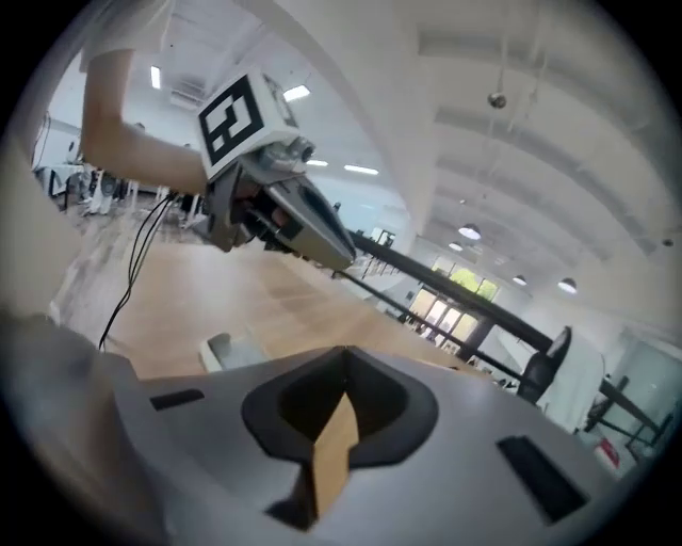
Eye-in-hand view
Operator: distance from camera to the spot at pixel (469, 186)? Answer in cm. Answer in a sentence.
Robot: The camera is separated from the spot at pixel (469, 186) by 343.4 cm.
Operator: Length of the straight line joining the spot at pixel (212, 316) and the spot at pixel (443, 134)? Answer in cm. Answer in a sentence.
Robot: From the spot at pixel (212, 316) to the spot at pixel (443, 134) it is 434.6 cm.
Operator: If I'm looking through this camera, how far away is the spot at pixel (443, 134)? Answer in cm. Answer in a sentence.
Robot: The camera sees the spot at pixel (443, 134) at a depth of 247.9 cm.
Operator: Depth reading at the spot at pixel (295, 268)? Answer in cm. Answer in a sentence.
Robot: Seen from the camera, the spot at pixel (295, 268) lies at a depth of 78.9 cm.
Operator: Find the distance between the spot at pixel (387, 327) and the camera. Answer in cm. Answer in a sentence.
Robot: The spot at pixel (387, 327) has a depth from the camera of 58.4 cm.
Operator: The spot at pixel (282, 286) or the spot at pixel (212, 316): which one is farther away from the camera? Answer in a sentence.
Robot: Of the spot at pixel (282, 286) and the spot at pixel (212, 316), the camera is farther from the spot at pixel (282, 286).
